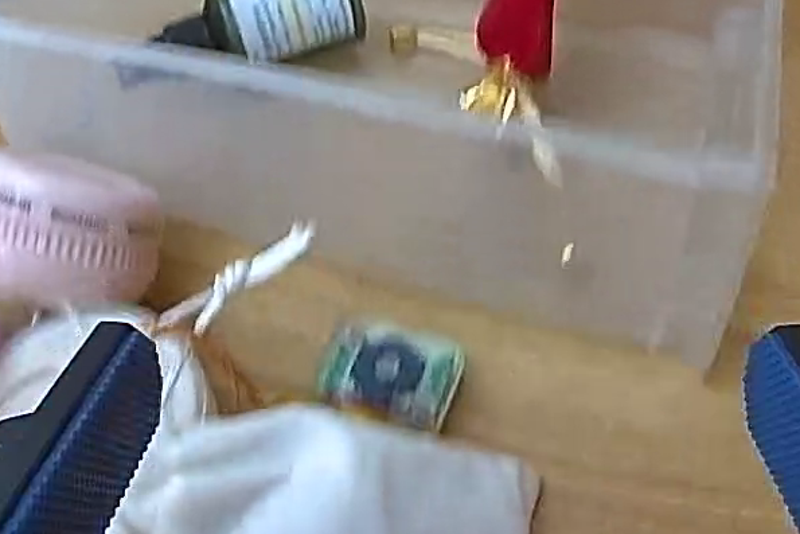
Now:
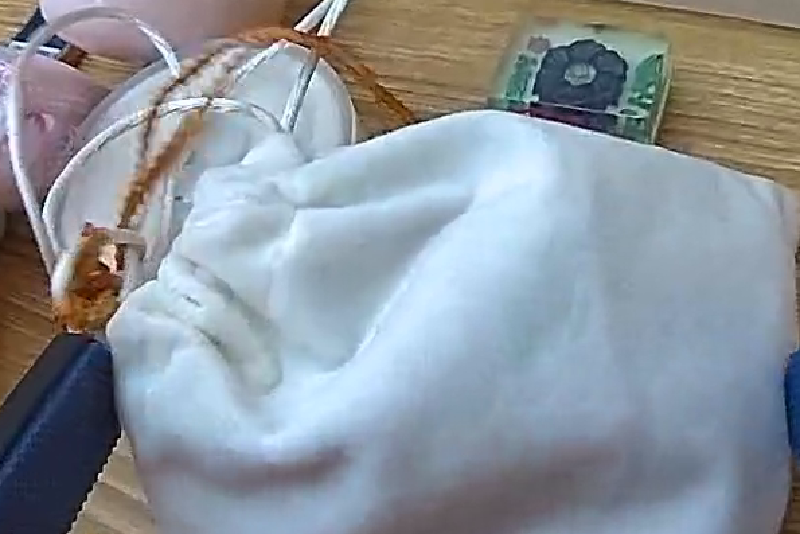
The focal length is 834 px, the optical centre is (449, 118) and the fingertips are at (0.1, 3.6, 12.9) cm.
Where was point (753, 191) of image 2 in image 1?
[501, 474]
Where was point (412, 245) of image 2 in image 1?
[249, 501]
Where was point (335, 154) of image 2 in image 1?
[196, 429]
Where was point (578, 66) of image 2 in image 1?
[386, 360]
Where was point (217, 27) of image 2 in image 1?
[101, 297]
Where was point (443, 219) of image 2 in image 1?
[271, 486]
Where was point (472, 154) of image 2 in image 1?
[292, 441]
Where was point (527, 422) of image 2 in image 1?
out of view
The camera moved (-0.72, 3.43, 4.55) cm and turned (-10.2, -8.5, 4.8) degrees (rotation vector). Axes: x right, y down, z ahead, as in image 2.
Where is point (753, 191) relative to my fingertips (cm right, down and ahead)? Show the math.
In image 1: (501, 474)
Lens distortion: too large to triangulate
Estimated depth ≈ 12.5 cm
Right of the camera ≈ 4.8 cm
Down from the camera ≈ 1.2 cm
From the fingertips = (right, down, depth) - fingertips = (4.8, 1.2, 12.5) - (0.1, 3.6, 12.9) = (4.7, -2.4, -0.4) cm
Between the fingers? no
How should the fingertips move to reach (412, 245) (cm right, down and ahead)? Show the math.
In image 1: (249, 501)
Lens distortion: too large to triangulate
Estimated depth ≈ 11.2 cm
Right of the camera = (x - centre x) × depth / focal length = (412 - 449) × 11.2 / 834 = -0.5 cm
Down from the camera = (y - centre y) × depth / focal length = (245 - 118) × 11.2 / 834 = 1.7 cm
From the fingertips = (right, down, depth) - fingertips = (-0.5, 1.7, 11.2) - (0.1, 3.6, 12.9) = (-0.6, -1.9, -1.7) cm
Between the fingers? no
